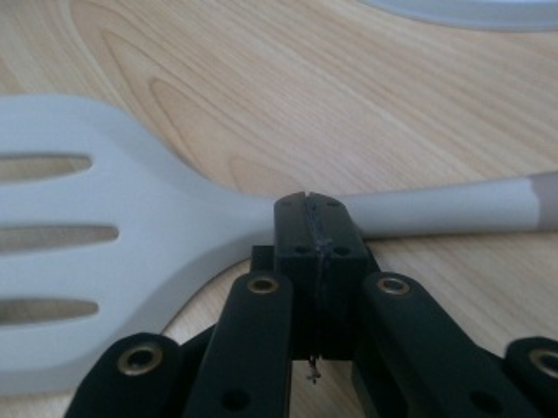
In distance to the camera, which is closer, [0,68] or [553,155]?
[553,155]

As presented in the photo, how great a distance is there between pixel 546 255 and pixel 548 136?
45mm

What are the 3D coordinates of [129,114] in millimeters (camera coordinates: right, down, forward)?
(-61, -39, 153)

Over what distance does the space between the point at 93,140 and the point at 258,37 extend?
0.320ft

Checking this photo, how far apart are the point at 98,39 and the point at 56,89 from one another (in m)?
0.036

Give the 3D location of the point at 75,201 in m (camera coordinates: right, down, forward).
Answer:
(-0.053, -0.002, 0.097)

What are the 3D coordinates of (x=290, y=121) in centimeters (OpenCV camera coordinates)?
(0.4, -3.3, 14.3)

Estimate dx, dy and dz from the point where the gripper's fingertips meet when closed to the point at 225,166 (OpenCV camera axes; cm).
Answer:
(-2.5, -2.2, 2.2)

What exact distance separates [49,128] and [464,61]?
0.151 m

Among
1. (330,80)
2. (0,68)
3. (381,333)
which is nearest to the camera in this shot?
(381,333)

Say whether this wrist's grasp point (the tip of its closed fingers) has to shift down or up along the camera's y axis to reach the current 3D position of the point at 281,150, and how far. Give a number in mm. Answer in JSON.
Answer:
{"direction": "up", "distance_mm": 27}

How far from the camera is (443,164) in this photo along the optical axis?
0.127m

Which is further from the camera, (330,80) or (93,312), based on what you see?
(330,80)

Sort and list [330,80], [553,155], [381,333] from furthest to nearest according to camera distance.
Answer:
[330,80], [553,155], [381,333]

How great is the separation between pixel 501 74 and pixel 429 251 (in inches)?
3.23

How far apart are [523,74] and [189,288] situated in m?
0.143

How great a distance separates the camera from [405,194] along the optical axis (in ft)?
0.352

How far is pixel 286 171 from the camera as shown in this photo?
0.131m

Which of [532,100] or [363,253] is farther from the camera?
[532,100]

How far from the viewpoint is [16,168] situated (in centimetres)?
14.5

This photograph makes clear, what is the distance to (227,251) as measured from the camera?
9.6 centimetres

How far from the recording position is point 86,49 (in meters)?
0.179

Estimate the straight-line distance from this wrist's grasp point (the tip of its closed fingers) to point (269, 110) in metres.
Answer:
0.057

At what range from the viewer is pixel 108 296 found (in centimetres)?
9.4

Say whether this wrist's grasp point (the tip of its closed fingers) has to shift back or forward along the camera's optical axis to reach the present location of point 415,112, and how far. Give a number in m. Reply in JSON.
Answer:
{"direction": "forward", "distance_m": 0.027}

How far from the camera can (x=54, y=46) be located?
183 mm

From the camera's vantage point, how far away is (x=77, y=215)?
0.315 feet
